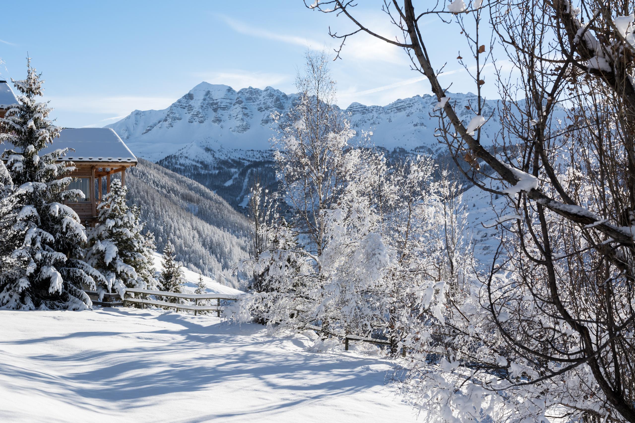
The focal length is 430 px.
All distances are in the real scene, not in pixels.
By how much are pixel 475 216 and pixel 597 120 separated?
71198 mm

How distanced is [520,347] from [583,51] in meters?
1.77

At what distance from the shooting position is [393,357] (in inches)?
402

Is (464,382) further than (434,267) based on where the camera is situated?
No

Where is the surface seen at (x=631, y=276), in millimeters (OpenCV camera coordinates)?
(1698, 351, 2305)

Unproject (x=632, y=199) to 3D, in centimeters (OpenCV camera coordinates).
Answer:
(182, -7, 246)

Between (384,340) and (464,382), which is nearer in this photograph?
(464,382)

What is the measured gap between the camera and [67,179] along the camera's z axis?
1410cm

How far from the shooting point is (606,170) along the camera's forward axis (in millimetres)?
2559

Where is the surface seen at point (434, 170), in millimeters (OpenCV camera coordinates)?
(4177, -1465, 15258)

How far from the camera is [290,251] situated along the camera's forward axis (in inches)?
472

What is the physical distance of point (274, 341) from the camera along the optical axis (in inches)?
458

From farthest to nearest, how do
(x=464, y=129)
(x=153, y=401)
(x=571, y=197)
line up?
(x=153, y=401) > (x=571, y=197) > (x=464, y=129)

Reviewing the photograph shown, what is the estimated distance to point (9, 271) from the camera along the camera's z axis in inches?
491

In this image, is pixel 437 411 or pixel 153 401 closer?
pixel 437 411

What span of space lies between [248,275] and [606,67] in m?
12.1

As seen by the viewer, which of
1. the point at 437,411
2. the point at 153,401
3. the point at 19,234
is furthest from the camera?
the point at 19,234

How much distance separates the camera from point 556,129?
2744mm

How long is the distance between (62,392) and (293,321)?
7.29m

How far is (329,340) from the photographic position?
11578 millimetres

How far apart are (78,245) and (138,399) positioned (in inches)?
433

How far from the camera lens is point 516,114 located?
2873 mm

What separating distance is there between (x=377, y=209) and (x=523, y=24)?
12196 millimetres
